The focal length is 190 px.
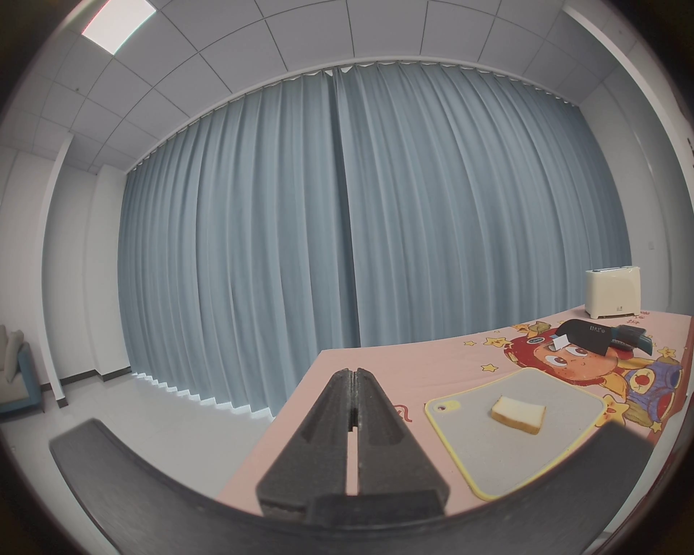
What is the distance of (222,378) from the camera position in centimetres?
125.7

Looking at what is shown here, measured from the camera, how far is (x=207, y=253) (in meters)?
1.237

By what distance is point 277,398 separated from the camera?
46.78 inches

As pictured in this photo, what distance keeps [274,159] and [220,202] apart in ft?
1.771

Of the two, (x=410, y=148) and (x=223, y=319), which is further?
(x=223, y=319)

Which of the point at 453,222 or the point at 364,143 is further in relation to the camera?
the point at 364,143

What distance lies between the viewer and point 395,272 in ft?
3.449

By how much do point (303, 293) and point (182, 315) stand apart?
1.166m

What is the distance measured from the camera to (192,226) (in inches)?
49.76

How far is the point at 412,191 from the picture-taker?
1035mm

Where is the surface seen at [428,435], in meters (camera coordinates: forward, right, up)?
(0.195, 0.111, -0.214)

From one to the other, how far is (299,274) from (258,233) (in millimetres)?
413

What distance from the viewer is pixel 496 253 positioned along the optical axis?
96.7cm

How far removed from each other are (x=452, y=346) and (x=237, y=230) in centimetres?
141.0

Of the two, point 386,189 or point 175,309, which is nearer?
point 386,189

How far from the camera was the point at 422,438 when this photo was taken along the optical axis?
0.629ft

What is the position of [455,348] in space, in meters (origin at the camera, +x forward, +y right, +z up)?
(0.461, 0.305, -0.198)

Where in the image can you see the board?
(471, 447)
